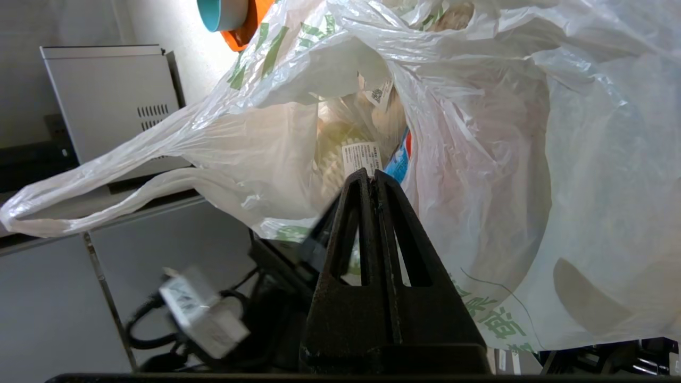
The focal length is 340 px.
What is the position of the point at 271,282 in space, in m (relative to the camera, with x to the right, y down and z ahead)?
(-0.053, 0.069, 0.249)

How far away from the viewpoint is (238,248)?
0.94 metres

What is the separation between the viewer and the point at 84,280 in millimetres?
733

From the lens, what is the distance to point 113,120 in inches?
33.33

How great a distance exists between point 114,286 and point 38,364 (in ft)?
0.62

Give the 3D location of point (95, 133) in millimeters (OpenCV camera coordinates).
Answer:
(-597, -128, 827)

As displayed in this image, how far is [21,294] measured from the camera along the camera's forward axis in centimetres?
67.2

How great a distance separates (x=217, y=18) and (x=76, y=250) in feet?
1.85

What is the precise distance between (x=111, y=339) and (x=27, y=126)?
2.284ft

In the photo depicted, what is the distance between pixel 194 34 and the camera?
748 mm

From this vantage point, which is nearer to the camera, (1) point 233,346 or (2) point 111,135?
(1) point 233,346

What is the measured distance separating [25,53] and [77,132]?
0.42 meters

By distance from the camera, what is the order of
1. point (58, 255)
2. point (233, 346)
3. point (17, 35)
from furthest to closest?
point (17, 35) → point (58, 255) → point (233, 346)

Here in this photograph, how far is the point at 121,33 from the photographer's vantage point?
111.1cm

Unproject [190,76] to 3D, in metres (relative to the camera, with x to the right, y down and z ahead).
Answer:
(-0.375, -0.270, 0.844)

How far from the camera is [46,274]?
0.69 m

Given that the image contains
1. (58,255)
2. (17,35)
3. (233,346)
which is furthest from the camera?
(17,35)

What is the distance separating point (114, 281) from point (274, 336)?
28.08 inches

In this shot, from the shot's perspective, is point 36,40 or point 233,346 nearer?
point 233,346

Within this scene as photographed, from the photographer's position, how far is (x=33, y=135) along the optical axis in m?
1.02

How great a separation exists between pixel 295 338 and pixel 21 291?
0.75 meters

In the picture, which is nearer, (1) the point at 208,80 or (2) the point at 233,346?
(2) the point at 233,346

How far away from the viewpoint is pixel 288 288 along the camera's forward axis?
0.24 metres
